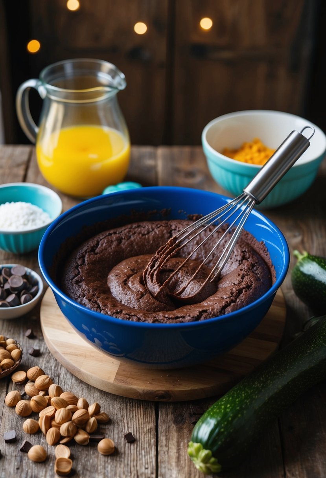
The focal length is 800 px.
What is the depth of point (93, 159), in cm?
109.1
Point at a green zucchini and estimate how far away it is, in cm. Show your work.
Location: (258, 401)
Endpoints: (195, 463), (325, 334)
Size in the image = sqrt((325 - 195)^2 + (463 - 334)^2) = 183 px
Physical size: about 17.3 cm
Distance from the camera = focal length * physical size / size in the image = 800 * 17.3 / 183 = 75.6 cm
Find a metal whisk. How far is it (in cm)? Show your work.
Location: (226, 219)
Endpoints: (152, 293), (314, 130)
Size in the image = sqrt((314 - 152)^2 + (293 - 130)^2) = 230 px
Physical size: about 24.6 cm
Distance from the camera = focal length * physical size / size in the image = 800 * 24.6 / 230 = 85.6 cm
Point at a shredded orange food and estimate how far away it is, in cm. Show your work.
Location: (250, 152)
Endpoints: (221, 153), (274, 151)
Size in the image = sqrt((274 - 221)^2 + (153 - 151)^2) = 53 px
Physical size: about 7.6 cm
Distance from the camera = focal length * physical size / size in the image = 800 * 7.6 / 53 = 114.7 cm
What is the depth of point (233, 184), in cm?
109.5
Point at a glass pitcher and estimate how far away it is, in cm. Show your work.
Location: (78, 125)
Endpoints: (67, 59), (90, 196)
Size in the image = sqrt((90 - 67)^2 + (196 - 59)^2) = 139 px
Physical size: about 19.2 cm
Distance from the camera = focal length * physical size / size in the image = 800 * 19.2 / 139 = 110.5 cm
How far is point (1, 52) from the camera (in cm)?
156.7
